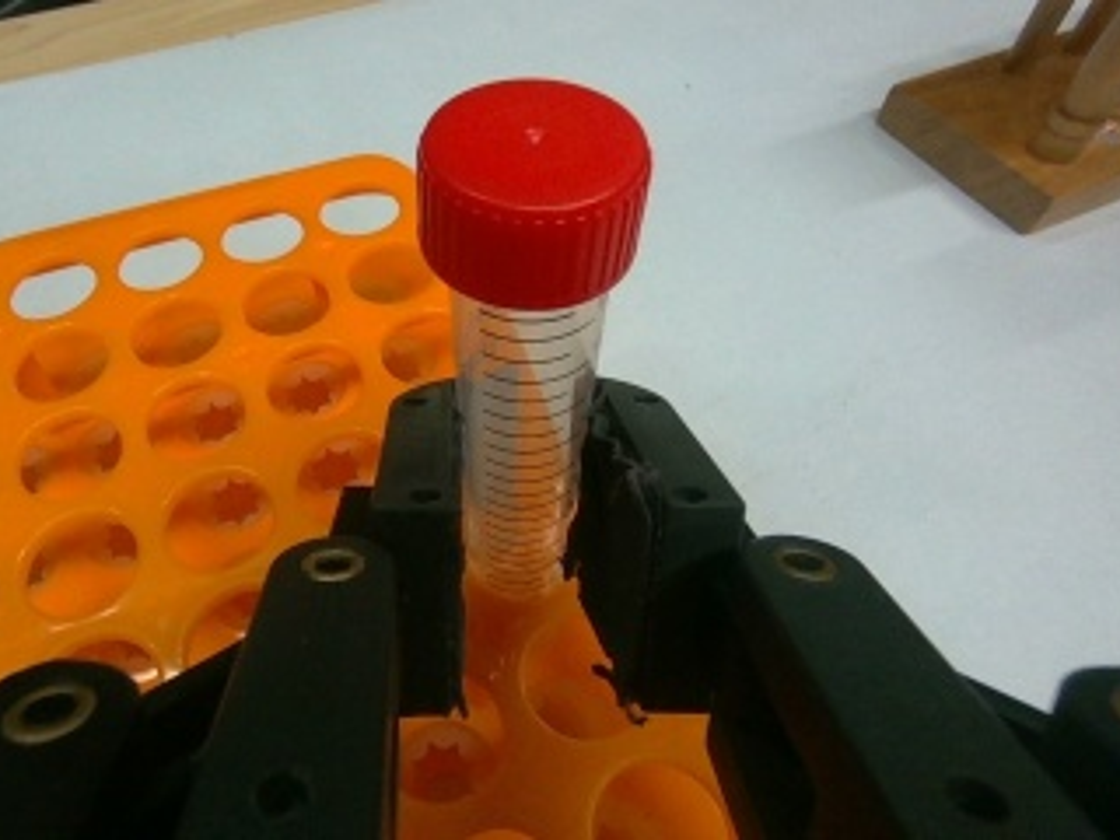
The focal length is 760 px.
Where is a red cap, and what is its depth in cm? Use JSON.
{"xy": [537, 159], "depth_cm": 5.7}
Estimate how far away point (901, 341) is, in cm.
21.2
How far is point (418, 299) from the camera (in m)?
0.157
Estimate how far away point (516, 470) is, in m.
0.084
